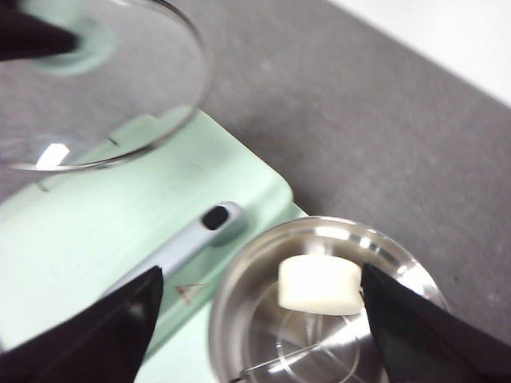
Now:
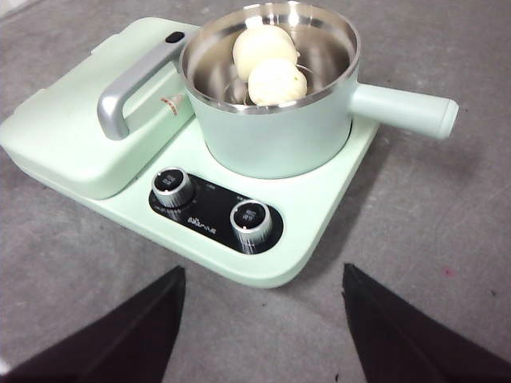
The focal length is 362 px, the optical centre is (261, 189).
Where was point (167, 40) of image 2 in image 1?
[204, 223]
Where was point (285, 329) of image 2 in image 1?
out of view
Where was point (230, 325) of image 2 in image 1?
out of view
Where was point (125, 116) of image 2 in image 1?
hidden
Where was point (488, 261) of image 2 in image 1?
out of view
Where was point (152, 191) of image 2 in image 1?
out of view
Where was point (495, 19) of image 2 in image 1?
out of view
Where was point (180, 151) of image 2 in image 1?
[179, 355]
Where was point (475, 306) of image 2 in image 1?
out of view
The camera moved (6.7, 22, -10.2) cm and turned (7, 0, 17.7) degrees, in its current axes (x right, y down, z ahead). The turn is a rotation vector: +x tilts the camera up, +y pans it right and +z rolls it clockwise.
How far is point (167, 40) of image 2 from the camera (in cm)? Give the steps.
Same point in image 1: (204, 223)
Lens distortion: small
Corrected for the turn = (204, 223) rotated by (-7, 0, -17.7) degrees = (223, 284)
Disparity in y = 284 - 40 = 244 px
Pixels from centre = 284 - 189 = 95 px
Depth = (focal length × move down - pixels from centre × move ahead) / disparity = (362 × 22 - 95 × (-10.2)) / 244 = (7964 - (-969)) / 244 = 8933 / 244 = 36.6 cm
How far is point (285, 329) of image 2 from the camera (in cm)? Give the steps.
Same point in image 1: out of view, so can't triangulate
Estimated depth ≈ 30.7 cm
